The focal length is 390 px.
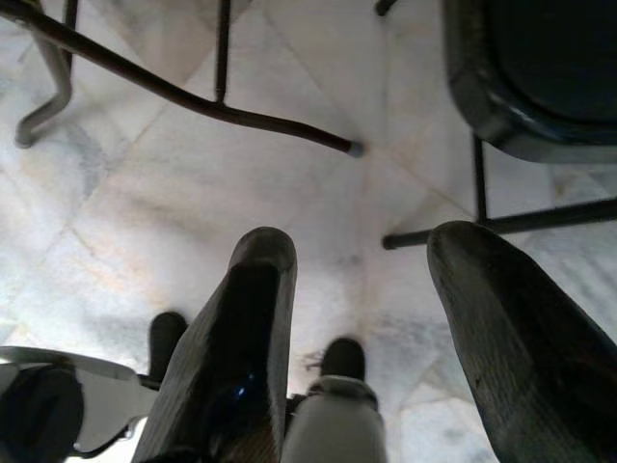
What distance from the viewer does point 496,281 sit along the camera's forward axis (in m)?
0.071

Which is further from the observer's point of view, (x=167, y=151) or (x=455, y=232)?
(x=167, y=151)

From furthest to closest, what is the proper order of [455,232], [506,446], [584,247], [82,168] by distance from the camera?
[82,168]
[584,247]
[455,232]
[506,446]

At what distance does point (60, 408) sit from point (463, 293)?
36.4cm

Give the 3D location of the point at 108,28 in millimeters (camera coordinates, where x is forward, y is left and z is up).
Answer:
(740, 386, 385)

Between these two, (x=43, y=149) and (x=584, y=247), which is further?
(x=43, y=149)

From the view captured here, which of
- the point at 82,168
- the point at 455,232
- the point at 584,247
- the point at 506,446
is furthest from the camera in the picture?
the point at 82,168

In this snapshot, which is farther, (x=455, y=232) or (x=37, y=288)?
(x=37, y=288)

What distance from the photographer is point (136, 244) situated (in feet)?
2.234

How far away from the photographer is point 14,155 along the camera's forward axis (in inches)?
28.81

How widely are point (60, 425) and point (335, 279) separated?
41.8cm

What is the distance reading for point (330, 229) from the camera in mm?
656

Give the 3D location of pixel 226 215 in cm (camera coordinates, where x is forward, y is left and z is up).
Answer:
(67.2, 14.4, 2.3)

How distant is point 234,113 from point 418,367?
18.94 inches

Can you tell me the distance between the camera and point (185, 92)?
513mm

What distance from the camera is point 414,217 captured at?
25.36 inches

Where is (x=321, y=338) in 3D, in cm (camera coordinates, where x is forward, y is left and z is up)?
(64.0, -2.0, -17.9)

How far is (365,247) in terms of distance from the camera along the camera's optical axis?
64.7 cm

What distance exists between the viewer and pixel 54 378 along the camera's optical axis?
1.054 ft

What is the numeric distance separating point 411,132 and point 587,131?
17.55 inches

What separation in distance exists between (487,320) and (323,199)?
0.594 meters

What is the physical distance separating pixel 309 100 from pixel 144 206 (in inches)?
13.69

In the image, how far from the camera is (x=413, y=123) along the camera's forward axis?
660 mm
